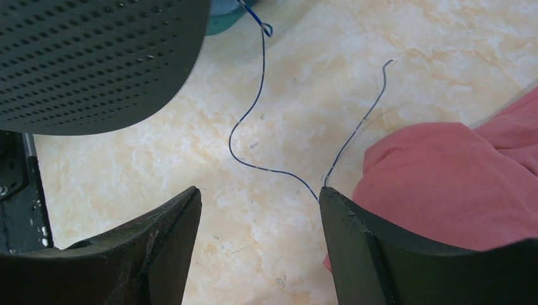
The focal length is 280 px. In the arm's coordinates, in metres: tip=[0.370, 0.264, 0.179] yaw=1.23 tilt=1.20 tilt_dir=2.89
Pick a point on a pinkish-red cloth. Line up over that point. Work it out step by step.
Pinkish-red cloth: at (449, 182)
Where the gripper would land: (298, 219)
Offset right in the image ≈ 0.131 m
Offset up in the image ≈ 0.021 m
Image right, in the arm's axes = (cos(yaw), sin(yaw)) = (cos(1.23), sin(1.23)) = (0.334, 0.942)
Image up, in the arm's axes = (-sin(yaw), cos(yaw)) = (-0.942, 0.334)
Move = offset right × image right + offset up × image up = 0.131 × (0.334, 0.942) + 0.021 × (-0.942, 0.334) = (0.024, 0.130) m
New position = tip + move = (0.370, 0.264) + (0.024, 0.130) = (0.394, 0.394) m
Length of the move = √(0.024² + 0.130²) = 0.132 m
Lined up to begin with (within 0.02 m)? 0.132 ≥ 0.02, so no
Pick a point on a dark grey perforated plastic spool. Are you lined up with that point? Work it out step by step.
Dark grey perforated plastic spool: at (98, 56)
Where the gripper would land: (298, 219)
Offset right in the image ≈ -0.039 m
Offset up in the image ≈ 0.035 m
Image right, in the arm's axes = (cos(yaw), sin(yaw)) = (cos(1.23), sin(1.23)) = (0.334, 0.942)
Image up, in the arm's axes = (-sin(yaw), cos(yaw)) = (-0.942, 0.334)
Move = offset right × image right + offset up × image up = -0.039 × (0.334, 0.942) + 0.035 × (-0.942, 0.334) = (-0.046, -0.025) m
New position = tip + move = (0.370, 0.264) + (-0.046, -0.025) = (0.324, 0.239) m
Length of the move = √((-0.046)² + (-0.025)²) = 0.052 m
Lined up (within 0.02 m)? 0.052 ≥ 0.02, so no
